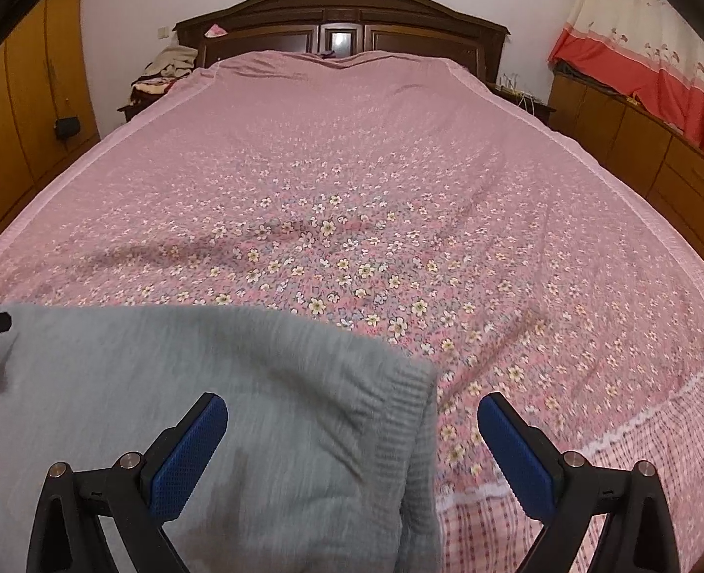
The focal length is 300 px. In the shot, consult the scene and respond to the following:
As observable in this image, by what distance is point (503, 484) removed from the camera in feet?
0.400

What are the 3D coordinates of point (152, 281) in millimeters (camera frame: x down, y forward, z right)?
(-7, 204, -158)

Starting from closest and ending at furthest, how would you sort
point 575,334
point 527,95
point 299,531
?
point 299,531 → point 575,334 → point 527,95

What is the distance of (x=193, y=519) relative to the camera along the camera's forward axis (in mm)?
102

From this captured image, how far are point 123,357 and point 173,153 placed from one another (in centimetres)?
41.7

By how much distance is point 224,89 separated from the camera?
3.078ft

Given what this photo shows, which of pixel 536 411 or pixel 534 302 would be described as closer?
pixel 536 411

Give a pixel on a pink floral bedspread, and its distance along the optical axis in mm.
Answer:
(377, 213), 259 mm

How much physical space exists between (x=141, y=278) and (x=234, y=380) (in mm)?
131

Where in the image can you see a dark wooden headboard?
(343, 31)

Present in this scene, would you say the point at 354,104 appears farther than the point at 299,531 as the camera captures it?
Yes

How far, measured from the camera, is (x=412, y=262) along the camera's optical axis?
223mm

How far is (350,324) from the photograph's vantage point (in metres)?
0.186

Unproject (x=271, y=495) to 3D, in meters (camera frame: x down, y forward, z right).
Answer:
(0.100, 0.119, -0.040)

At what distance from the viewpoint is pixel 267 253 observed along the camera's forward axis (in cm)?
22.2

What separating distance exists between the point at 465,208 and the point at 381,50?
5.743ft

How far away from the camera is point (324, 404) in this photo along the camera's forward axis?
0.439ft

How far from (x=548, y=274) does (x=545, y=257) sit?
0.071ft

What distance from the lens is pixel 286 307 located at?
19.2 cm
